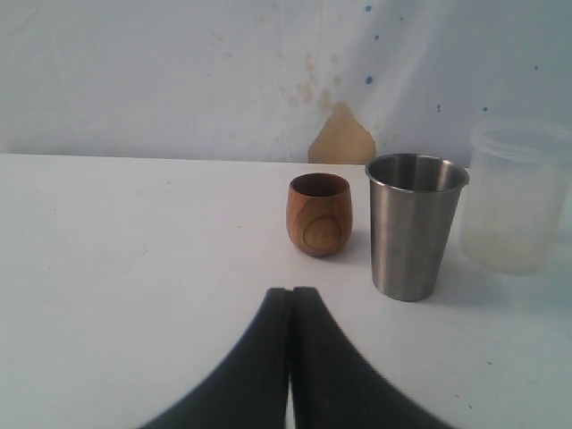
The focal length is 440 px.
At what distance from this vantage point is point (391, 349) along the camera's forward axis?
370 mm

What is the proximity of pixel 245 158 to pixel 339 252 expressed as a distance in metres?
0.35

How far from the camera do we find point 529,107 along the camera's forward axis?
706 mm

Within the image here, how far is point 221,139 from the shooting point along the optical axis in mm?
791

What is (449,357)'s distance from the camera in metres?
0.36

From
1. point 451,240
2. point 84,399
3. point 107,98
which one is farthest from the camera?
point 107,98

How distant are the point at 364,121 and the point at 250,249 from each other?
1.139ft

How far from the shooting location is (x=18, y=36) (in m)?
0.75

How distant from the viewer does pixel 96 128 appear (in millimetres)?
810

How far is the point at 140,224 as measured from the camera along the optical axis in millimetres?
571

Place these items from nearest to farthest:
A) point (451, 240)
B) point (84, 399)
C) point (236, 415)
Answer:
point (236, 415)
point (84, 399)
point (451, 240)

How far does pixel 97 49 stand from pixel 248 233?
0.44 meters

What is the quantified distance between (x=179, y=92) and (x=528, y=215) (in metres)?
0.57

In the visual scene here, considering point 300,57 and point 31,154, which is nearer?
point 300,57

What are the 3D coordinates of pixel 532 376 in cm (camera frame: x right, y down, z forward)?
(19.1, 14.1, 34.3)

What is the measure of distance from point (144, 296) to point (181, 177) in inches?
12.28

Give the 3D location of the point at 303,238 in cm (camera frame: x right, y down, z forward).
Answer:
(2.0, 4.7, 47.7)

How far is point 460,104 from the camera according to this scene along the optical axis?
2.348ft

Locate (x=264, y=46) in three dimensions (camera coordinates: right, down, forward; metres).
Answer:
(-0.034, -0.238, 0.711)

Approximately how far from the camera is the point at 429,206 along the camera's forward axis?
36.5cm

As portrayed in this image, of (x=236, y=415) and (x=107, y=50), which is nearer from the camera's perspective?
(x=236, y=415)

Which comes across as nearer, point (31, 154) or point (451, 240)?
point (451, 240)

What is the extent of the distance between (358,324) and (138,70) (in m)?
0.58
